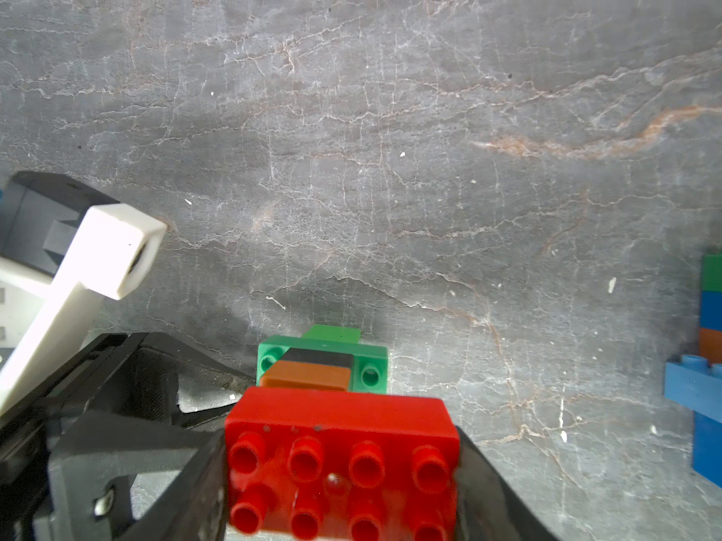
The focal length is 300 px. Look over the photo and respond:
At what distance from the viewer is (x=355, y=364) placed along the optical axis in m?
0.141

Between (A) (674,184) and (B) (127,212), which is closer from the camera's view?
(B) (127,212)

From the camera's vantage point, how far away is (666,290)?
19.2 cm

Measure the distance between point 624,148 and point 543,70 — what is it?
0.064 metres

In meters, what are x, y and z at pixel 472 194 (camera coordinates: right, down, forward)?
(0.068, -0.044, 0.196)

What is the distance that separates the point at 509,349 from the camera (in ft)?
0.646

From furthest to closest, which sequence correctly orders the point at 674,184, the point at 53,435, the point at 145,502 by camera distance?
1. the point at 145,502
2. the point at 674,184
3. the point at 53,435

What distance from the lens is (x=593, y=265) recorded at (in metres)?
0.193

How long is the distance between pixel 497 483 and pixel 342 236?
0.494 ft

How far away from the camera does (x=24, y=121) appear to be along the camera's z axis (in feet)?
0.691

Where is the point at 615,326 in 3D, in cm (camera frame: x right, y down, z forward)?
(15.0, 3.1, 19.3)

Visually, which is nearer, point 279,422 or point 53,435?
point 279,422

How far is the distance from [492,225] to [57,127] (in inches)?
12.56

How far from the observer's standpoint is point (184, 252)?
8.10 inches

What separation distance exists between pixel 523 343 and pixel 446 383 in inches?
2.07

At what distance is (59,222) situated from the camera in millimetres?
101

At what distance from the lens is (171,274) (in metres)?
0.207

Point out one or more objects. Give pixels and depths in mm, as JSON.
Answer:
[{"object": "red oblong brick", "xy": [341, 417], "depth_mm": 85}]
